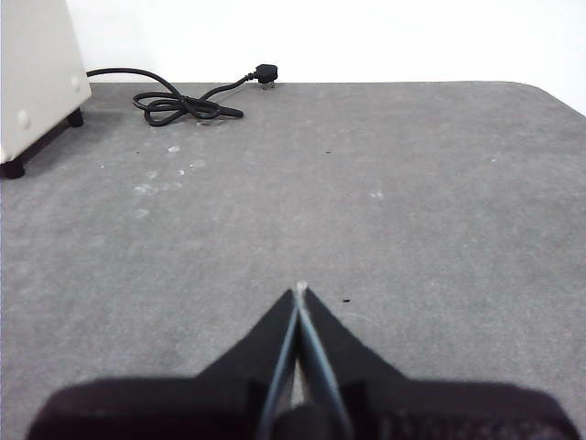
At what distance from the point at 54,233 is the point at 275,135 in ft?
0.91

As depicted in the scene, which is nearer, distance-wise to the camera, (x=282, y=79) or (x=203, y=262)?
(x=203, y=262)

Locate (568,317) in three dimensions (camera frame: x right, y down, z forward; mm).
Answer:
(180, 66, 278)

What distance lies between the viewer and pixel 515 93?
2.210 ft

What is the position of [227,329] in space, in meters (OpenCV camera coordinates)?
(-0.047, 0.072, 0.268)

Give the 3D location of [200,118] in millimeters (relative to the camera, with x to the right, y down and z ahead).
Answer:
(-134, -135, 557)

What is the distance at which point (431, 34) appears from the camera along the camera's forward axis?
26.56 inches

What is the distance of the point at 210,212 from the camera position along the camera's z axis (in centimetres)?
38.1

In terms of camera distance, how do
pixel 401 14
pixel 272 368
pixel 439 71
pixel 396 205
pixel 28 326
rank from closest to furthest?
pixel 272 368, pixel 28 326, pixel 396 205, pixel 401 14, pixel 439 71

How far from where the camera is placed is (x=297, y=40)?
26.75 inches

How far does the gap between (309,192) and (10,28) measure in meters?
0.33

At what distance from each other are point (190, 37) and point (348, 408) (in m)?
0.71

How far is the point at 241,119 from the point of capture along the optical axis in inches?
22.57

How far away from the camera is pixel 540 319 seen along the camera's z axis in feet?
0.91

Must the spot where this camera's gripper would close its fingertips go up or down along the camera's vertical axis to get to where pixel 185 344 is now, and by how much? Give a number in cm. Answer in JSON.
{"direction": "down", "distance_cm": 5.2}

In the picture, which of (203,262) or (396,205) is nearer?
(203,262)

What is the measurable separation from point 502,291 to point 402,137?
0.900 feet

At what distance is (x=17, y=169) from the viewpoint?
1.396 ft

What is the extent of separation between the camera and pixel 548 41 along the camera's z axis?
2.229 feet

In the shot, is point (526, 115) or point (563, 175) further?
point (526, 115)

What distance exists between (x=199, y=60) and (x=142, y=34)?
0.10 m

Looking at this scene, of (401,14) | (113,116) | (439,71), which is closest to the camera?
(113,116)

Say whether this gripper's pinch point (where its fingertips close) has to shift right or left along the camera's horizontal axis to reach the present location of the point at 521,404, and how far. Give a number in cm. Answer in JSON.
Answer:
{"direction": "right", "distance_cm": 2.9}

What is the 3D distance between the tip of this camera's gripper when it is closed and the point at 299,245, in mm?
207

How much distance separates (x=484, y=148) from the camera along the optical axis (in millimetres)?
498

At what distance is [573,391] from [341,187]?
0.25 m

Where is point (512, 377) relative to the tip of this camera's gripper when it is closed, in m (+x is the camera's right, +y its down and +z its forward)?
(0.123, 0.066, 0.107)
